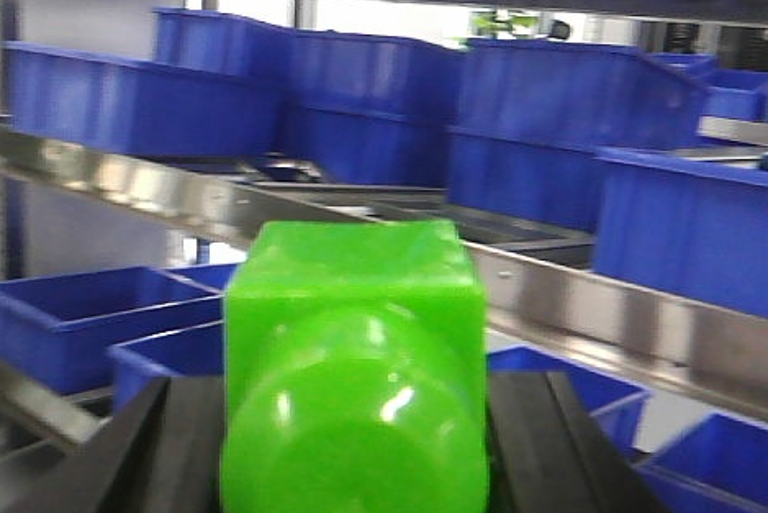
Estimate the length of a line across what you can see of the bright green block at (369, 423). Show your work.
True span ≈ 3.0 cm
Edges: (226, 423), (487, 423)
Apparent span = 487 − 226 = 261 px
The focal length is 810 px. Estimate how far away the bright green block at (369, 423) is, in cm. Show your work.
Depth = focal length × true span ÷ apparent span = 810 × 3.0 ÷ 261 = 9.3 cm
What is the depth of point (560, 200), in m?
1.367
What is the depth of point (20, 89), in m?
1.804
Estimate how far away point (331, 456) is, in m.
0.087
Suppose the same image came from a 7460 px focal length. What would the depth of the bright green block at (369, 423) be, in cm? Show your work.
Depth = focal length × true span ÷ apparent span = 7460 × 3.0 ÷ 261 = 85.7 cm
